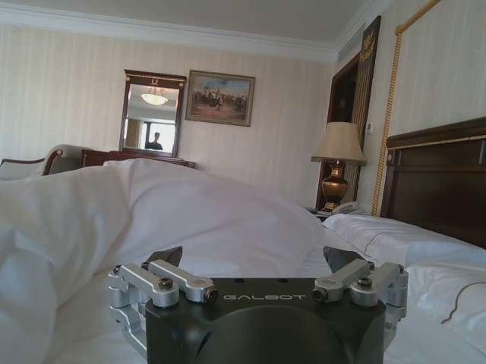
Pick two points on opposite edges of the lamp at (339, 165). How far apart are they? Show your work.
True span ≈ 56.5 cm
Endpoints: (328, 123), (346, 191)
Span in the image = √((346 - 328)² + (191 - 123)²) = 70 px
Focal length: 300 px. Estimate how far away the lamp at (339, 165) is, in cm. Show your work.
Depth = focal length · true span / span in the image = 300 · 56.5 / 70 = 242.1 cm
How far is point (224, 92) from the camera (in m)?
3.604
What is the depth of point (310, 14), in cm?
296.7
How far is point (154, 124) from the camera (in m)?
3.603
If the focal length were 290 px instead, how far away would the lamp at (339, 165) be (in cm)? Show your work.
Depth = focal length · true span / span in the image = 290 · 56.5 / 70 = 234.1 cm
